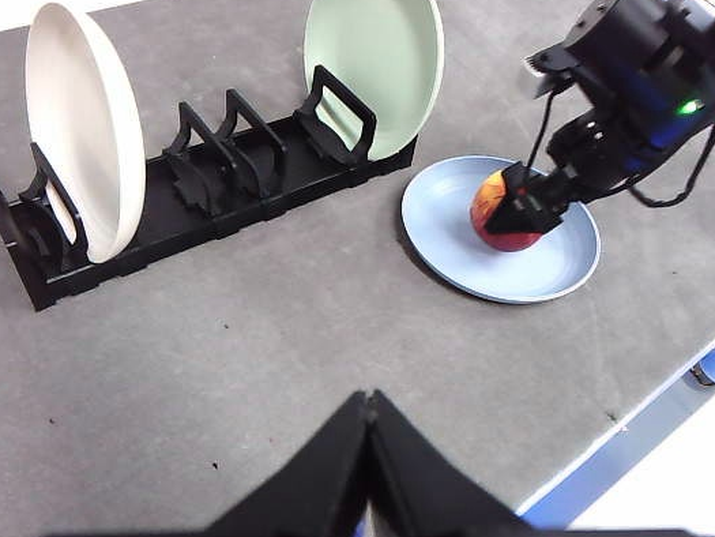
Which is nearer to us in this shot, the surface at (185,342) or the surface at (367,149)?
surface at (185,342)
What's the distance to the surface at (247,365) from the camera position? In millimeters, please. Digits only.
501
Report the depth value at the surface at (188,128). In millimeters, please. Digits only.
608
Please determine how far apart the surface at (702,491) and the surface at (93,368) are. In millimeters, please. Digits only.
481
distance from camera to the surface at (702,491)? In millimeters, please. Digits only.
472
What depth would a depth sensor at the camera report for the surface at (90,121)? In millimeters, please. Digits only.
526
How far apart are the surface at (367,149) and the surface at (185,342) in real space, point to point? In millimeters, please. Digits only.
266
